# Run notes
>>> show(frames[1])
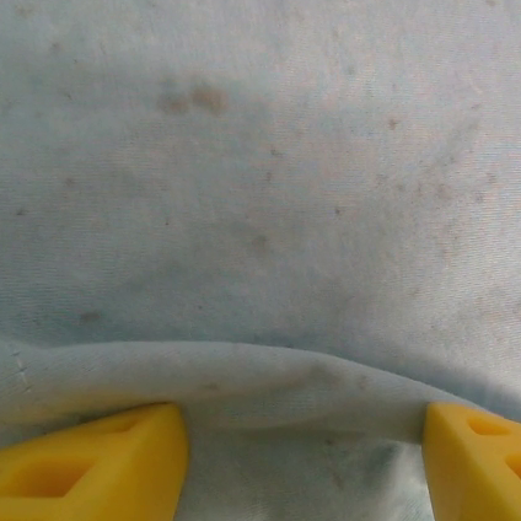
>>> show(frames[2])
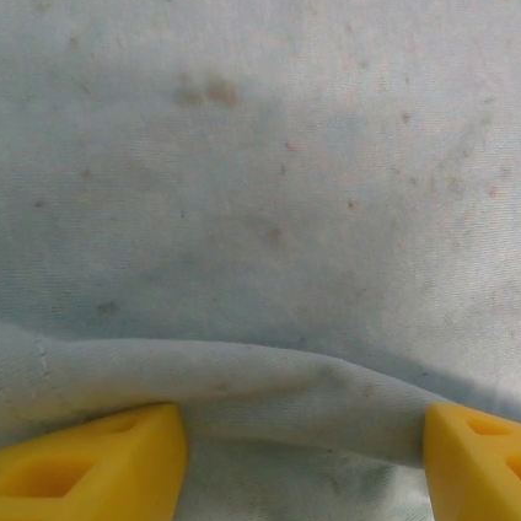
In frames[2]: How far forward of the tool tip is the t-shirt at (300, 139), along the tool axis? It's 3.4 centimetres.
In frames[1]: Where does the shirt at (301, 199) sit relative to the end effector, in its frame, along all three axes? Roughly 0.0 centimetres to the right, 3.7 centimetres up and 2.8 centimetres forward.
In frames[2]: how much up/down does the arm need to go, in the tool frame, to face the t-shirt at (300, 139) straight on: Roughly 4.9 centimetres up.
